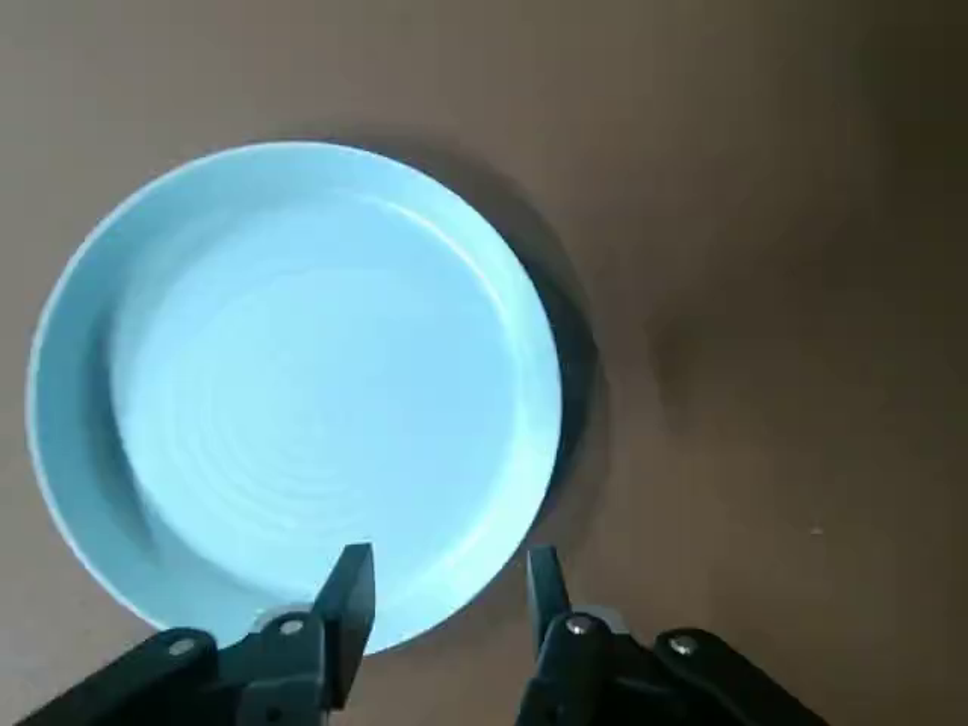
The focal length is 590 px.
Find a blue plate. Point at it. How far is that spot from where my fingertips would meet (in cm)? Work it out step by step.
Where the fingertips would meet: pixel (453, 570), depth ≈ 15.6 cm
Blue plate: pixel (295, 394), depth ≈ 22.4 cm
Ahead = object depth - fingertip depth = 22.4 - 15.6 = 6.8 cm
Right of the fingertips ≈ -6.4 cm
Down from the fingertips ≈ -4.4 cm
Total distance = √(ahead² + right² + down²) = √(6.8² + (-6.4)² + (-4.4)²) = 10.3 cm
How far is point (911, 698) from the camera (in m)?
0.243
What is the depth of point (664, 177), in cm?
23.5
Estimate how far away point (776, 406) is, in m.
0.238
